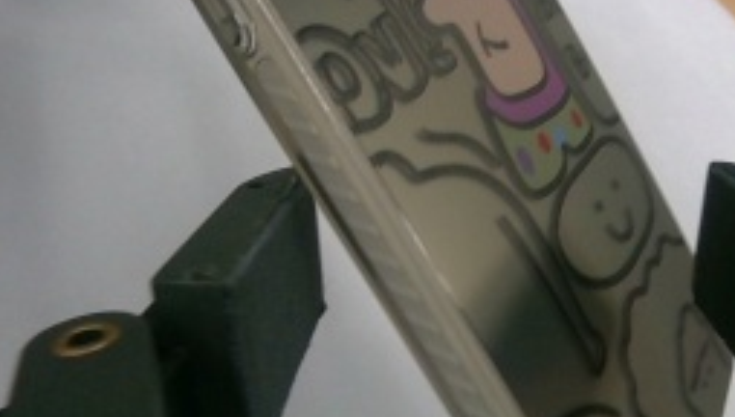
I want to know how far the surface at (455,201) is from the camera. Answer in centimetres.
8.3
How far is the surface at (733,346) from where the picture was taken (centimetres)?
9.4
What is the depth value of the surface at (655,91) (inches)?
13.1
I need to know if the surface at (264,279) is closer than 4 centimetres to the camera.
no
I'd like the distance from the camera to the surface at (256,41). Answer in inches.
3.0
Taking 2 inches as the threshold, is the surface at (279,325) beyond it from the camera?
yes
